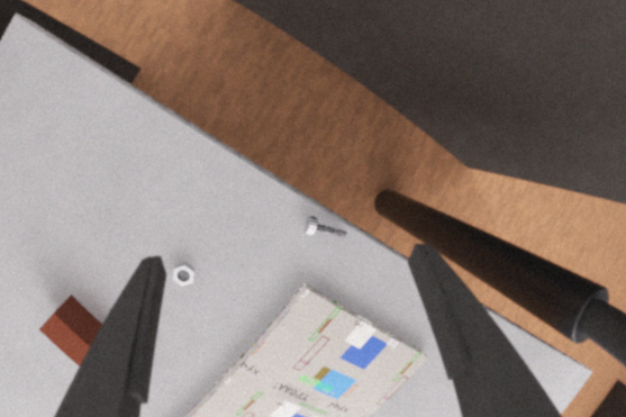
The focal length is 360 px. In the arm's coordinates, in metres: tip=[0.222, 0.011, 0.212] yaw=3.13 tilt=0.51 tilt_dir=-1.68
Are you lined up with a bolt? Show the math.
Bolt: at (323, 228)
Spot straight below the gripper: (255, 175)
Offset right in the image ≈ 0.052 m
Offset up in the image ≈ -0.043 m
Image right, in the arm's axes = (cos(yaw), sin(yaw)) = (cos(3.13), sin(3.13)) = (-1.000, 0.012)
Image up, in the arm's axes = (-sin(yaw), cos(yaw)) = (-0.012, -1.000)
Move = offset right · image right + offset up · image up = 0.052 · (-1.000, 0.012) + (-0.043) · (-0.012, -1.000) = (-0.051, 0.044) m
New position = tip + move = (0.222, 0.011) + (-0.051, 0.044) = (0.171, 0.055) m
Distance to move = √((-0.051)² + 0.044²) = 0.067 m
Lined up (within 0.02 m)? 0.067 ≥ 0.02, so no
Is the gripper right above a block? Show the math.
Block: at (72, 329)
Spot straight below the gripper: (255, 175)
Offset right in the image ≈ -0.154 m
Offset up in the image ≈ -0.118 m
Image right, in the arm's axes = (cos(yaw), sin(yaw)) = (cos(3.13), sin(3.13)) = (-1.000, 0.012)
Image up, in the arm's axes = (-sin(yaw), cos(yaw)) = (-0.012, -1.000)
Move = offset right · image right + offset up · image up = -0.154 · (-1.000, 0.012) + (-0.118) · (-0.012, -1.000) = (0.155, 0.116) m
New position = tip + move = (0.222, 0.011) + (0.155, 0.116) = (0.377, 0.127) m
Distance to move = √(0.155² + 0.116²) = 0.194 m
Lined up (within 0.02 m)? 0.194 ≥ 0.02, so no
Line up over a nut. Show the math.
Nut: at (180, 278)
Spot straight below the gripper: (255, 175)
Offset right in the image ≈ -0.063 m
Offset up in the image ≈ -0.082 m
Image right, in the arm's axes = (cos(yaw), sin(yaw)) = (cos(3.13), sin(3.13)) = (-1.000, 0.012)
Image up, in the arm's axes = (-sin(yaw), cos(yaw)) = (-0.012, -1.000)
Move = offset right · image right + offset up · image up = -0.063 · (-1.000, 0.012) + (-0.082) · (-0.012, -1.000) = (0.064, 0.081) m
New position = tip + move = (0.222, 0.011) + (0.064, 0.081) = (0.286, 0.092) m
Distance to move = √(0.064² + 0.081²) = 0.103 m
Lined up to begin with (within 0.02 m)? 0.103 ≥ 0.02, so no
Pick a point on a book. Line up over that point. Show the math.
Book: at (298, 387)
Spot straight below the gripper: (255, 175)
Offset right in the image ≈ 0.033 m
Offset up in the image ≈ -0.200 m
Image right, in the arm's axes = (cos(yaw), sin(yaw)) = (cos(3.13), sin(3.13)) = (-1.000, 0.012)
Image up, in the arm's axes = (-sin(yaw), cos(yaw)) = (-0.012, -1.000)
Move = offset right · image right + offset up · image up = 0.033 · (-1.000, 0.012) + (-0.200) · (-0.012, -1.000) = (-0.031, 0.200) m
New position = tip + move = (0.222, 0.011) + (-0.031, 0.200) = (0.191, 0.211) m
Distance to move = √((-0.031)² + 0.200²) = 0.202 m
Lined up to begin with (within 0.02 m)? 0.202 ≥ 0.02, so no
